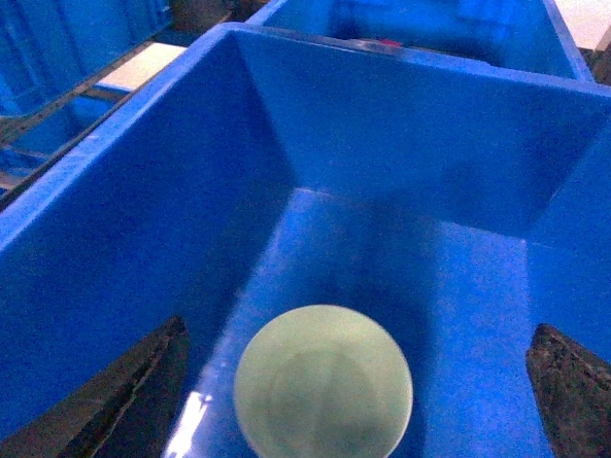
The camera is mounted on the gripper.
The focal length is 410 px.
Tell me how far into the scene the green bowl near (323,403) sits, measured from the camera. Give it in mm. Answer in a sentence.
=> The green bowl near (323,403) sits about 310 mm away.
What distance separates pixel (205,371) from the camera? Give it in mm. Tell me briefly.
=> Maybe 332 mm.
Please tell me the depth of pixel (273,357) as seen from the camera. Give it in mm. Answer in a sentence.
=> The depth is 313 mm.
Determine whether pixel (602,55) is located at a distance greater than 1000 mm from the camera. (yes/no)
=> No.
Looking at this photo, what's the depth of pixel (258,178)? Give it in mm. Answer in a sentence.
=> It's 479 mm away.
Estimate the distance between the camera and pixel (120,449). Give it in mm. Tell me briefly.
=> Roughly 73 mm from the viewpoint.
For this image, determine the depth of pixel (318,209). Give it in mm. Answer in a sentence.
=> The camera is 458 mm from pixel (318,209).
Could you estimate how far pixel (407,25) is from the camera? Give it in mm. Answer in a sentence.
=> It's 701 mm away.
